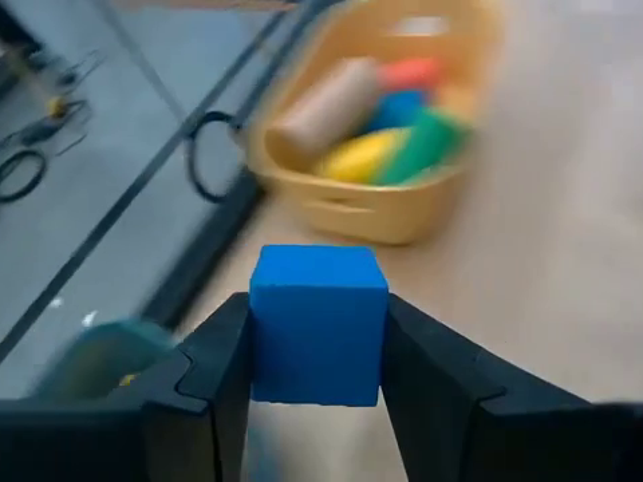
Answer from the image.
Operator: Compared with the yellow block near x=351, y=165, is the blue block near x=318, y=296 down or up in the picture?
Robot: down
Operator: The blue block near x=318, y=296 is the goal; which way does the yellow block near x=351, y=165 move relative to the camera: farther or closer?
Robot: closer
Operator: Is the blue block near x=318, y=296 too wide for gripper fingers that max out at 0.5 inches?
Robot: yes
